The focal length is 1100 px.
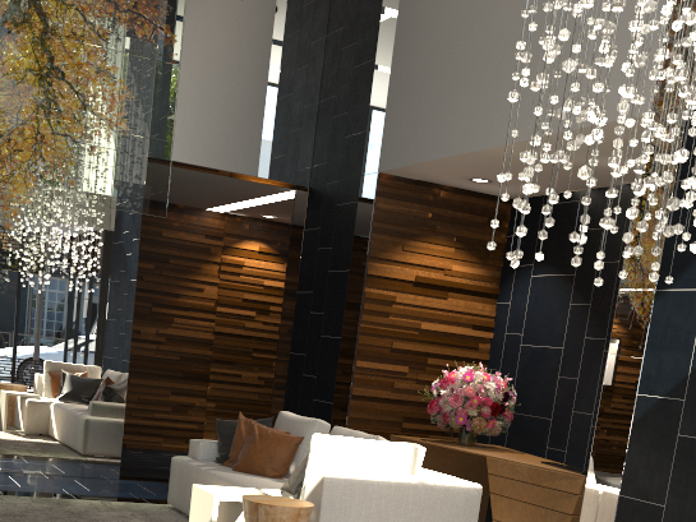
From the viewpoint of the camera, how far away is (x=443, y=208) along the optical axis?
9654 mm

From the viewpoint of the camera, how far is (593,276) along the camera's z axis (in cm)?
876

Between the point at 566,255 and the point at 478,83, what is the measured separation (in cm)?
167

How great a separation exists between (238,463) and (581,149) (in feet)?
10.1

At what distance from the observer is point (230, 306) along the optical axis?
13371mm

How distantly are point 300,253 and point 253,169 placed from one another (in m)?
0.85

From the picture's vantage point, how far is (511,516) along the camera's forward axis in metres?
7.73

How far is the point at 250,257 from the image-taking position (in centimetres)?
1349

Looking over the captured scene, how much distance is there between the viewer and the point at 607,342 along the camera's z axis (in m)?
8.46

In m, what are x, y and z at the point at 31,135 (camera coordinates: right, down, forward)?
(-2.35, -0.90, 8.66)

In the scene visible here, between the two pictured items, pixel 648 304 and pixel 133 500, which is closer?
pixel 648 304

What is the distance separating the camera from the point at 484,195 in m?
9.82

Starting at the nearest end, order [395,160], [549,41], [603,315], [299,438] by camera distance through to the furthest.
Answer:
[549,41] < [299,438] < [603,315] < [395,160]

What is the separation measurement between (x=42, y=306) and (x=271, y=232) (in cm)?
448

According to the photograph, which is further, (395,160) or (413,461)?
(395,160)

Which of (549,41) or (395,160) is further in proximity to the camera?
(395,160)

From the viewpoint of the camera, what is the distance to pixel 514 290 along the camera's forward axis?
9.68 metres

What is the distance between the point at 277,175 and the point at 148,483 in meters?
3.00

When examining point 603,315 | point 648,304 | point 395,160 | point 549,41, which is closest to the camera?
point 549,41

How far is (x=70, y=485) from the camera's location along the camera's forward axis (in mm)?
9002

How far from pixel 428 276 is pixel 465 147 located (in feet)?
5.35

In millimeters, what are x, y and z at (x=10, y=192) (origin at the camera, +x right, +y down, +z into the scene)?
(-2512, -499, 8570)

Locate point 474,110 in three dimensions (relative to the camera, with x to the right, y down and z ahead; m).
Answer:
(0.86, -0.98, 8.22)
